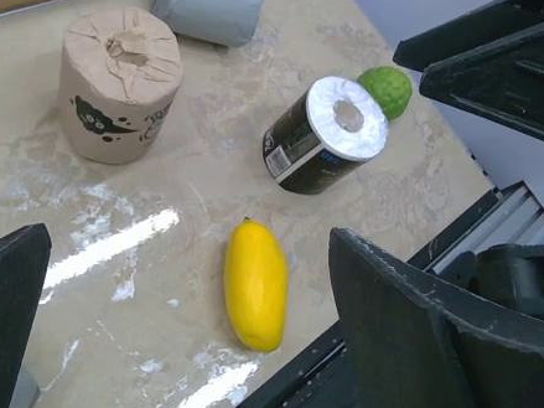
From the tan printed roll, is the gripper toward the right or left edge of the image?
(A) right (B) left
(A)
Where the yellow mango at 257,269 currently is, that's where the tan printed roll at 122,68 should go; what's the move in the camera's left/right, up/down and forward/back directions?
(A) 117 mm to the right, 177 mm up and 36 mm forward (B) 117 mm to the right, 177 mm down and 36 mm forward (C) 117 mm to the left, 177 mm down and 36 mm forward (D) 117 mm to the left, 177 mm up and 36 mm forward
(B)
